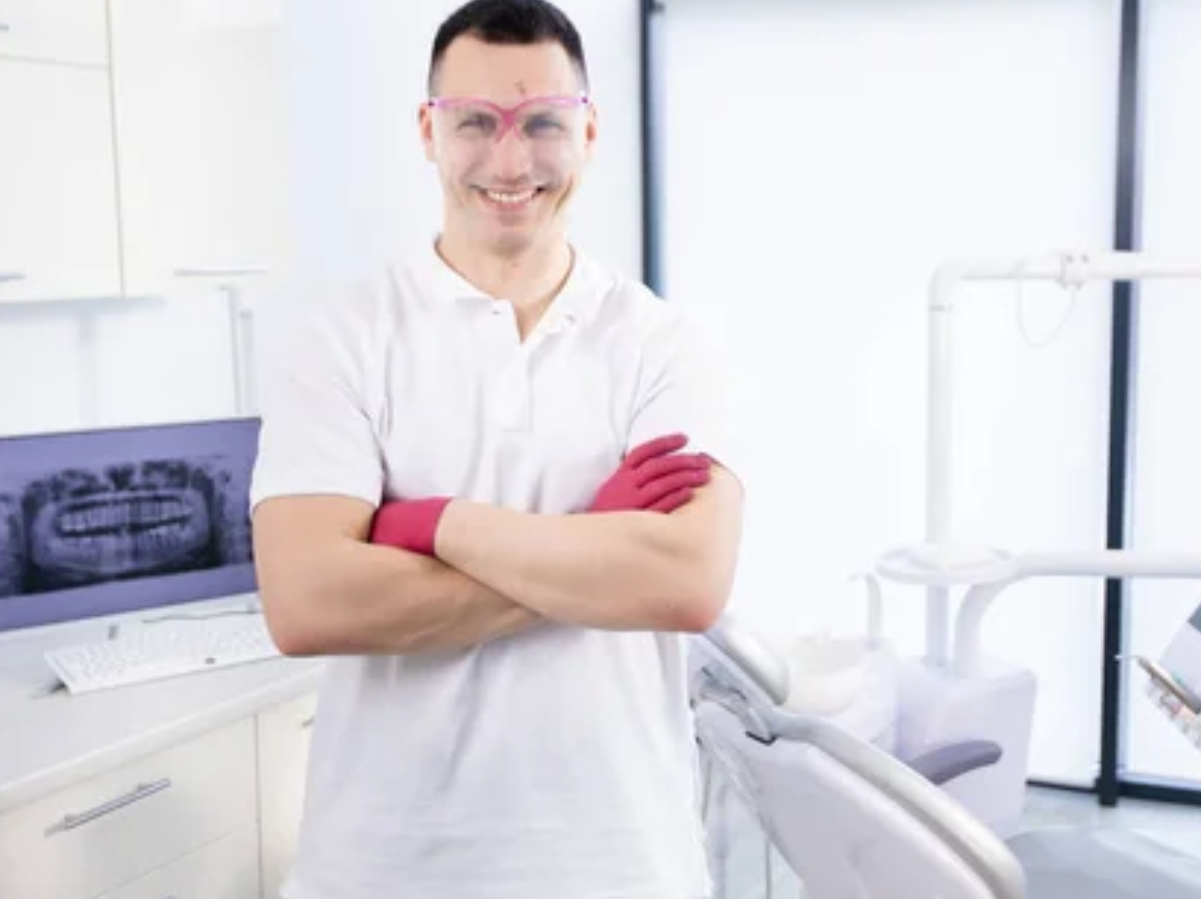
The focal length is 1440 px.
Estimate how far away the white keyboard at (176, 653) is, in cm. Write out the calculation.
Edge pixels: (51, 668), (266, 628)
Actual span ≈ 35.7 cm
Span in the image = √((266 − 51)² + (668 − 628)²) = 219 px
Distance from the camera = focal length × actual span ÷ span in the image = 1440 × 35.7 ÷ 219 = 234.7 cm
